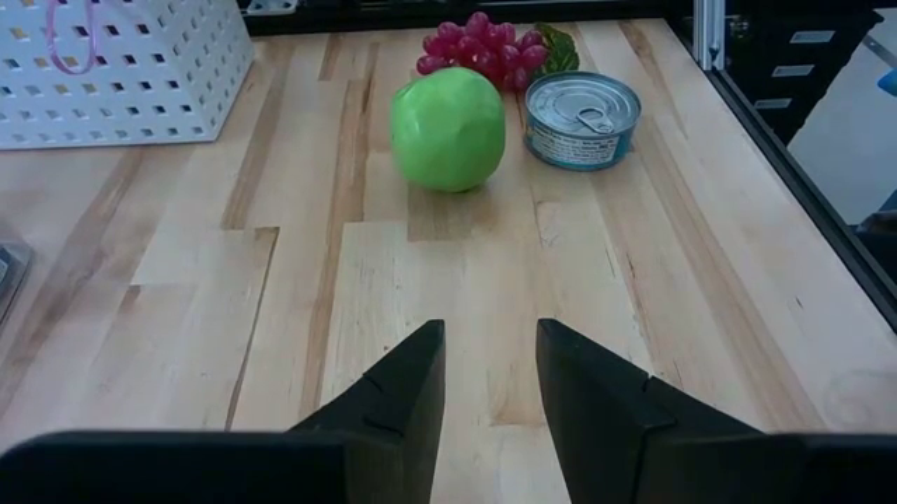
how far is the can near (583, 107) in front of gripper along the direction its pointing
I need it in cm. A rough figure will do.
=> Roughly 26 centimetres.
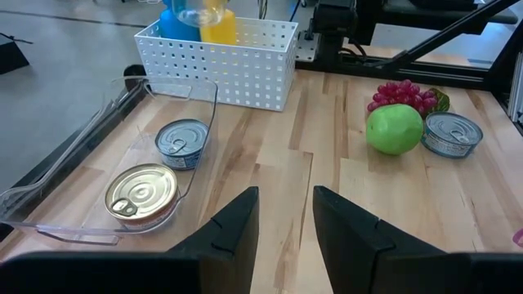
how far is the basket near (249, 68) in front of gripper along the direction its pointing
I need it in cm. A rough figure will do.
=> Roughly 39 centimetres.
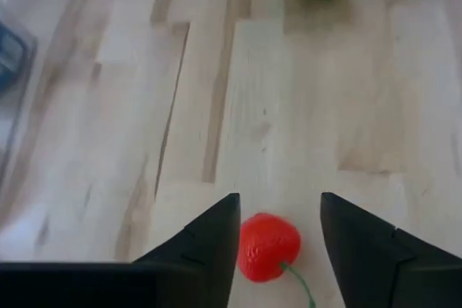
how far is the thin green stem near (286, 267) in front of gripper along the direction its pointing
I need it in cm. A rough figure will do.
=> Roughly 3 centimetres.
